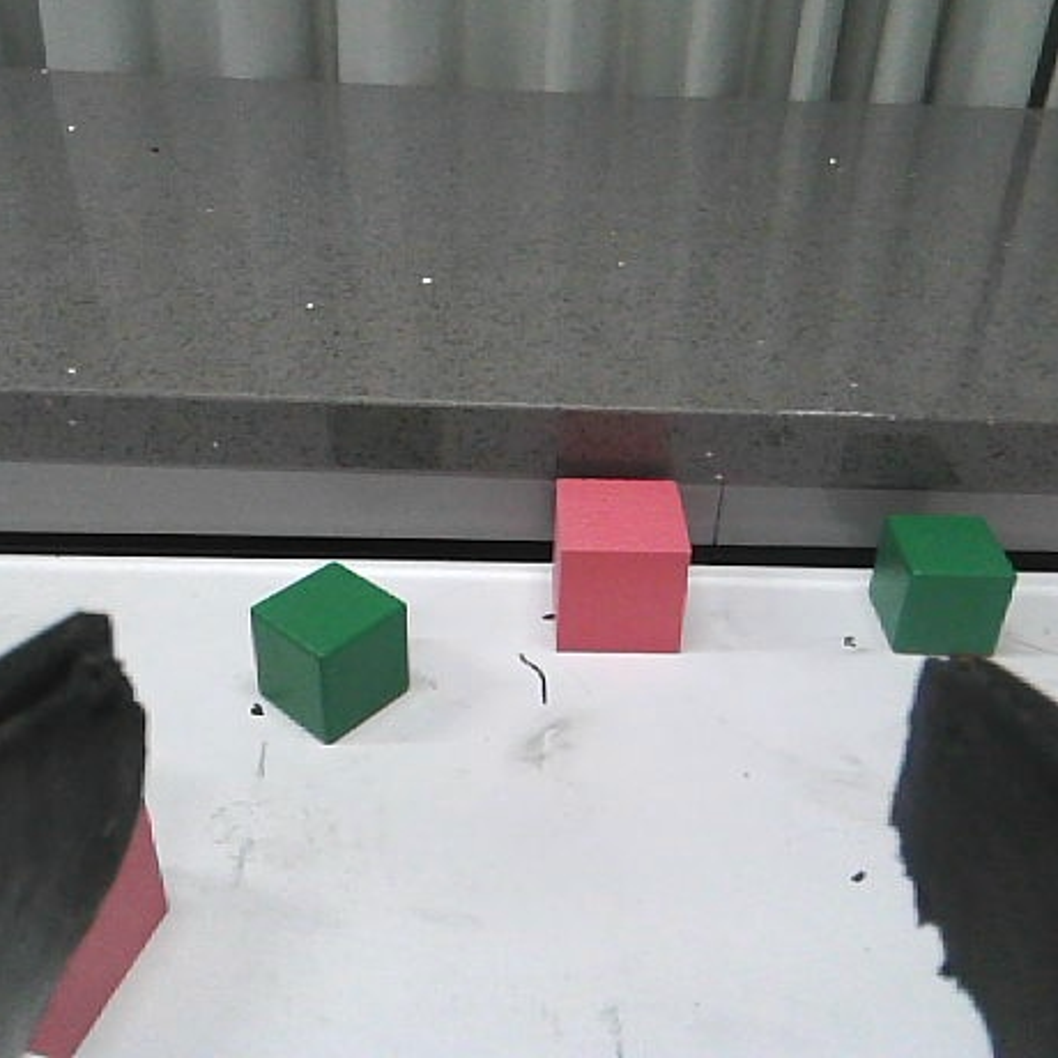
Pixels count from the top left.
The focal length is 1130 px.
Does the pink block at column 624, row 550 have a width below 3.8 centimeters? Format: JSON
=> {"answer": false}
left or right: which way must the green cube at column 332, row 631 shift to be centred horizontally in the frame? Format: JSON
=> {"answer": "right"}
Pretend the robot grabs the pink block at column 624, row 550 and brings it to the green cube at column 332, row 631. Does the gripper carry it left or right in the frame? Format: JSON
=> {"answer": "left"}
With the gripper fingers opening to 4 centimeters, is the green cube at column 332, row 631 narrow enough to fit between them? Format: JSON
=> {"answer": false}
